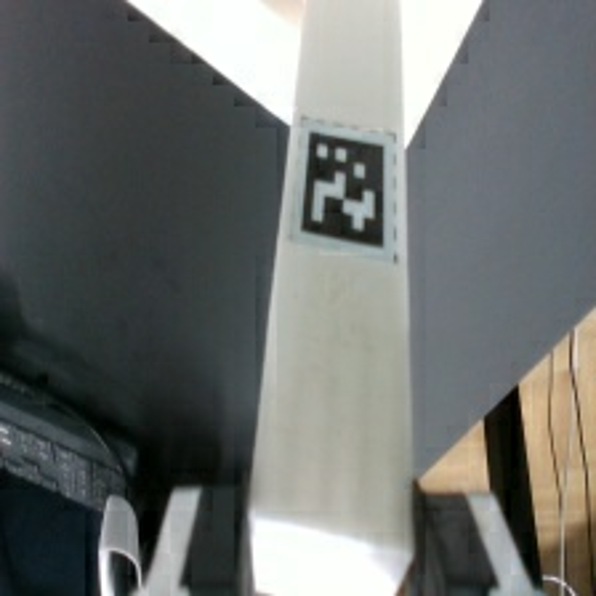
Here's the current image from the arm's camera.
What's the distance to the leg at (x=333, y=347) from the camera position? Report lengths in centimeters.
The depth is 9.3 cm.

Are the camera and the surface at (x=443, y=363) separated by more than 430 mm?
No

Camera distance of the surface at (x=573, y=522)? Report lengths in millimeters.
1941 mm or so.

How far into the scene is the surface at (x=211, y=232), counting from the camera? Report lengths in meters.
Around 0.285 m.

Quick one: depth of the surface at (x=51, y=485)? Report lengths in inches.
19.4 in, roughly.

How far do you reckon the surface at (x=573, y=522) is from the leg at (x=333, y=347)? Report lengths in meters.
~2.304 m

